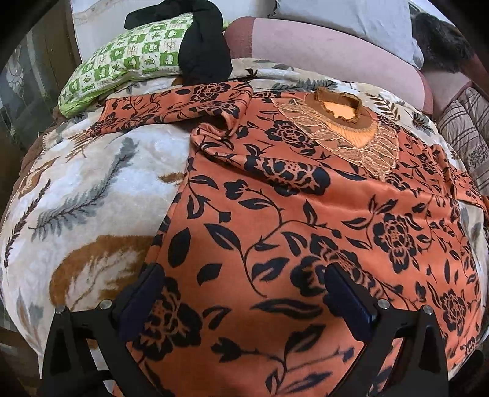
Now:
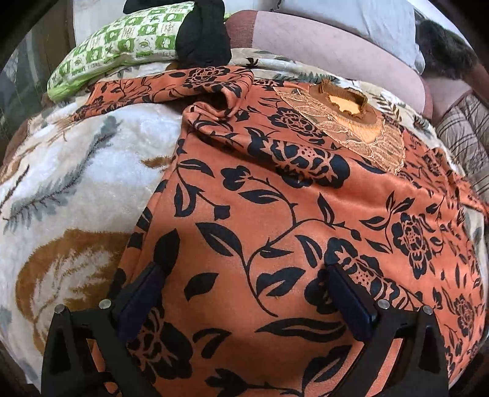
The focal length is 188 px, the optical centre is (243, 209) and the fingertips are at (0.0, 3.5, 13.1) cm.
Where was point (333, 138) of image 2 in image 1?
[324, 147]
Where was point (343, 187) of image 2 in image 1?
[326, 194]
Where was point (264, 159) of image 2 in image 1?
[258, 174]
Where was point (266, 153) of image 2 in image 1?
[259, 170]
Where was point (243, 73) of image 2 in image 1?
[242, 89]
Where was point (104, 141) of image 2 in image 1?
[125, 161]
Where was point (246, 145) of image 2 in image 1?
[243, 163]
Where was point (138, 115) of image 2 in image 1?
[152, 136]
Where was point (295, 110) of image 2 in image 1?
[291, 121]
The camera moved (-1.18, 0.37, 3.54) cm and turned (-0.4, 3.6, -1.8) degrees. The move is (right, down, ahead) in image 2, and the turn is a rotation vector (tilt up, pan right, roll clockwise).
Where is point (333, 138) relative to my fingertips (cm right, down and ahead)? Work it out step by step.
Same point in image 1: (324, 147)
Lens distortion: too large to triangulate
Estimated depth ≈ 20.3 cm
Right of the camera ≈ 11.2 cm
Down from the camera ≈ -8.9 cm
From the fingertips = (right, down, depth) - fingertips = (11.2, -8.9, 20.3) - (0.0, 3.5, 13.1) = (11.2, -12.4, 7.2) cm
Between the fingers? no
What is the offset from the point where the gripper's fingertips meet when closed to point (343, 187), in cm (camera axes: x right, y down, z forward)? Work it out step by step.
Same point in image 1: (326, 194)
Lens distortion: too large to triangulate
Estimated depth ≈ 13.7 cm
Right of the camera ≈ 8.2 cm
Down from the camera ≈ -1.8 cm
From the fingertips = (right, down, depth) - fingertips = (8.2, -1.8, 13.7) - (0.0, 3.5, 13.1) = (8.2, -5.3, 0.6) cm
Between the fingers? no
